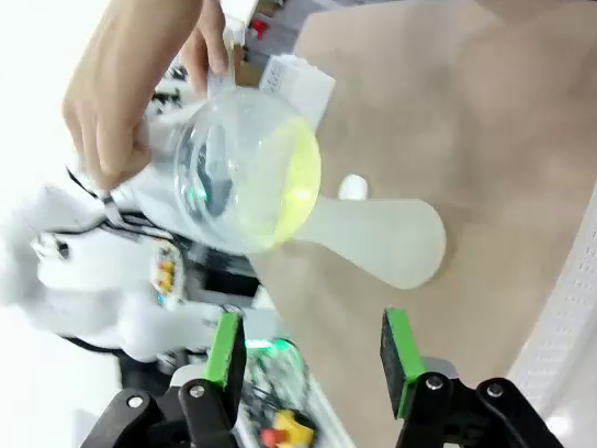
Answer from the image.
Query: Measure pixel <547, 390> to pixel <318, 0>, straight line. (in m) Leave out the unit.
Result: 1.839
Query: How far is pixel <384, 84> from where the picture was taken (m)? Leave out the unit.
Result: 0.579
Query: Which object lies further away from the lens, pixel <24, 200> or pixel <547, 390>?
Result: pixel <24, 200>
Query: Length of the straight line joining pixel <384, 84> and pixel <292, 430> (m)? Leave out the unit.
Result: 0.678
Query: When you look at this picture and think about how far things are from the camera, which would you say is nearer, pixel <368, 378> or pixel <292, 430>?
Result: pixel <368, 378>
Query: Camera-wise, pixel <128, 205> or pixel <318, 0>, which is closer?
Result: pixel <128, 205>
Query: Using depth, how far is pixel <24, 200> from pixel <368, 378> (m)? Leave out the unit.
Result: 0.753
